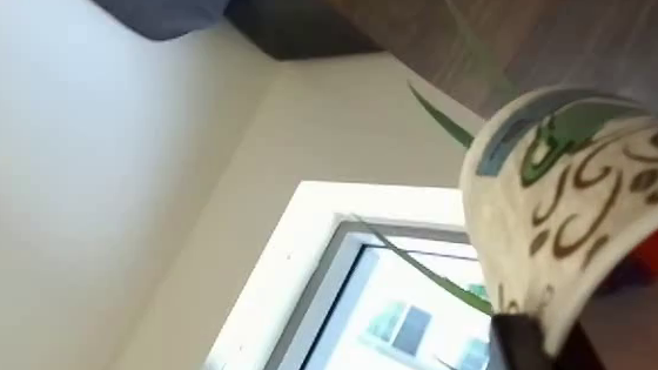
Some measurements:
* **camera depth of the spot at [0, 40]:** 183 cm
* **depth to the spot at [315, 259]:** 192 cm
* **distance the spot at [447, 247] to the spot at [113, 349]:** 89 cm
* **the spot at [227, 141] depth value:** 215 cm
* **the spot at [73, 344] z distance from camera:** 198 cm
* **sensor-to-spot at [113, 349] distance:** 203 cm
